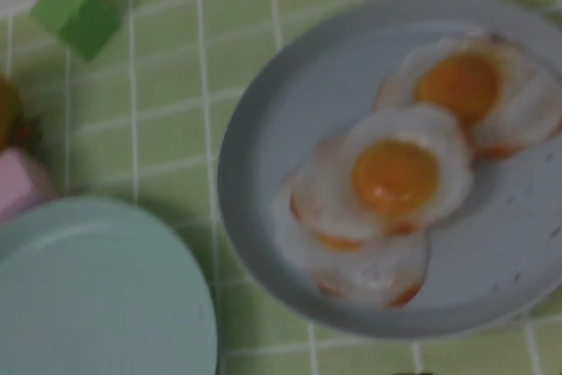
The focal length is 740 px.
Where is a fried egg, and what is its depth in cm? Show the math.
Location: (472, 74)
Edges: (405, 58), (560, 132)
Apparent size = sqrt((560 - 405)^2 + (132 - 58)^2) = 172 px
Real size ≈ 8.4 cm
Distance = focal length * real size / apparent size = 740 * 8.4 / 172 = 36.1 cm
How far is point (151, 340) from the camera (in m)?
0.396
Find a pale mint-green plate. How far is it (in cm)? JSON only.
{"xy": [71, 355], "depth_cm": 41.4}
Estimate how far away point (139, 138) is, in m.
0.445
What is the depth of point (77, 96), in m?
0.476
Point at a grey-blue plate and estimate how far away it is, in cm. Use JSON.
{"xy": [512, 244], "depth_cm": 33.5}
